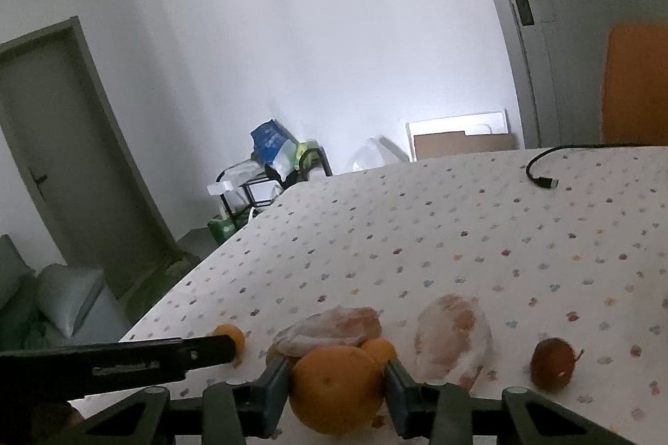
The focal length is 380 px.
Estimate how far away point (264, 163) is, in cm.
189.0
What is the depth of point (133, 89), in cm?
205.0
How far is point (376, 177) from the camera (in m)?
0.473
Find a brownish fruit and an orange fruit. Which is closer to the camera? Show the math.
Brownish fruit: pixel (555, 360), depth ≈ 14.6 cm
Orange fruit: pixel (337, 384), depth ≈ 12.1 cm
Depths: 12.1 < 14.6
Answer: orange fruit
